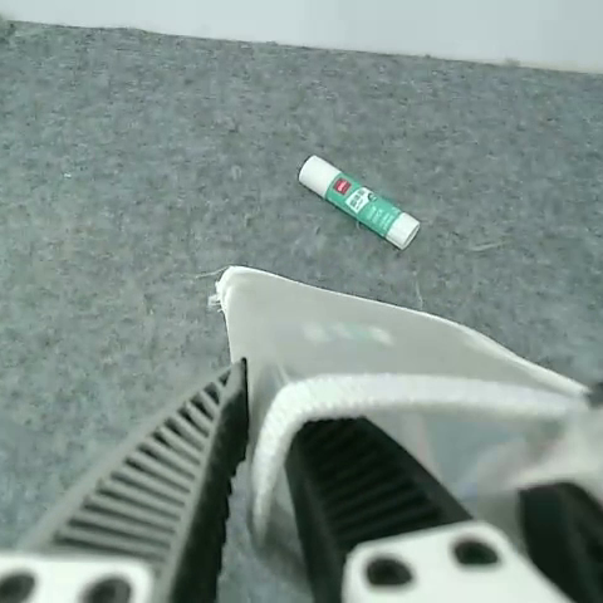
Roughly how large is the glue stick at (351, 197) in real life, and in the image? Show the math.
True size ≈ 8.0 cm
Endpoints: (303, 165), (413, 238)
Size in pixels = sqrt((413 - 303)^2 + (238 - 165)^2) = 132 px
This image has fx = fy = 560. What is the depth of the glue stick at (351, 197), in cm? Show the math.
Distance = focal length * true size / size in pixels = 560 * 8.0 / 132 = 33.9 cm
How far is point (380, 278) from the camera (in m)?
0.313
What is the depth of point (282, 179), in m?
0.348
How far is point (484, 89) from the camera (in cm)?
38.5
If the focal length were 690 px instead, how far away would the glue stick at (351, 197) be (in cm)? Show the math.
Distance = focal length * true size / size in pixels = 690 * 8.0 / 132 = 41.8 cm
